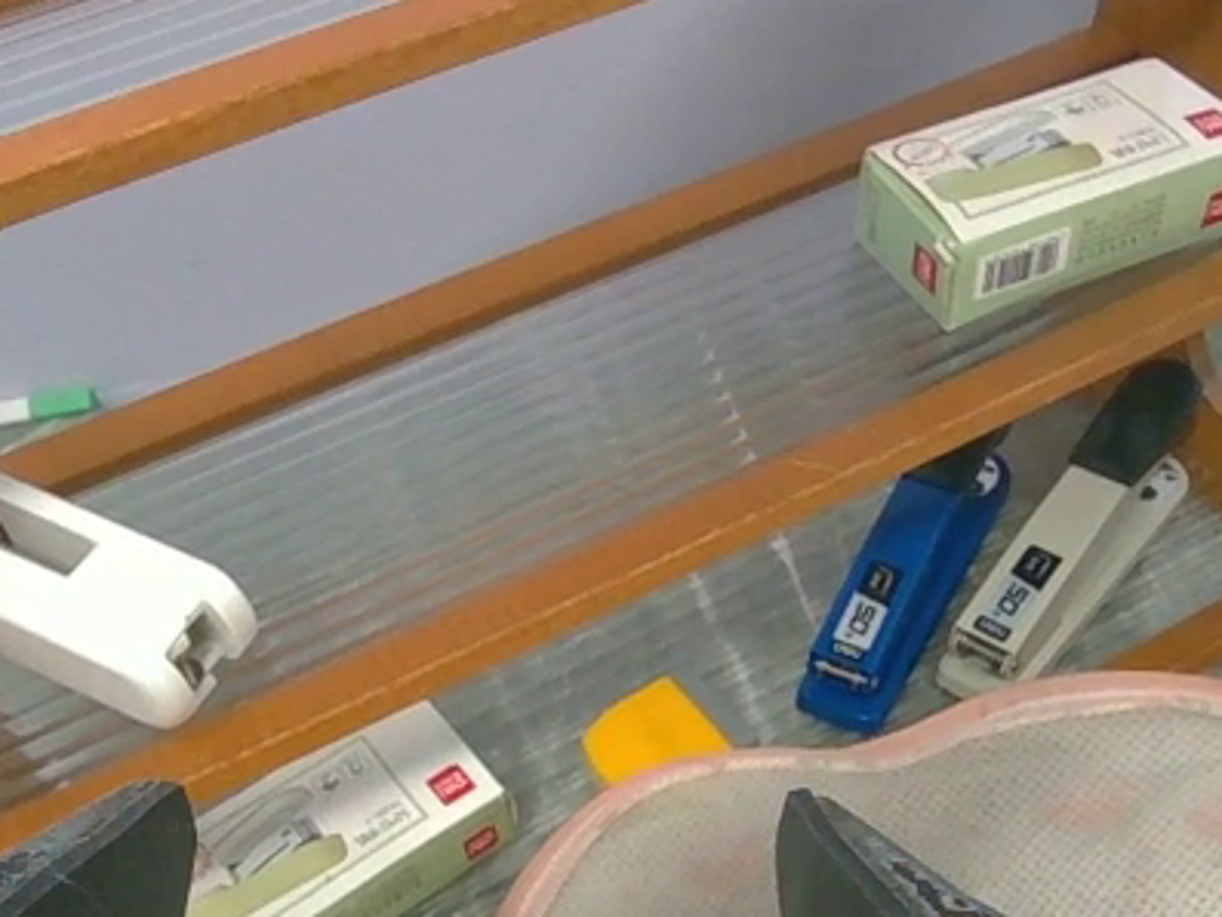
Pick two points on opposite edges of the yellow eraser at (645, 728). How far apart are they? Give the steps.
Actual span ≈ 4.4 cm
Opposite edges: (583, 747), (704, 710)
Span in the image = sqrt((704 - 583)^2 + (747 - 710)^2) = 127 px
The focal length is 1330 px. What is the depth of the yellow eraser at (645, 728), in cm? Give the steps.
Distance from the camera = focal length * actual span / span in the image = 1330 * 4.4 / 127 = 46.1 cm
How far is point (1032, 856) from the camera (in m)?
0.42
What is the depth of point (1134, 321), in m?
0.40
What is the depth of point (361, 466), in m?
0.40
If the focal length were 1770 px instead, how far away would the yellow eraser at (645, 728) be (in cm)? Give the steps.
Distance from the camera = focal length * actual span / span in the image = 1770 * 4.4 / 127 = 61.3 cm
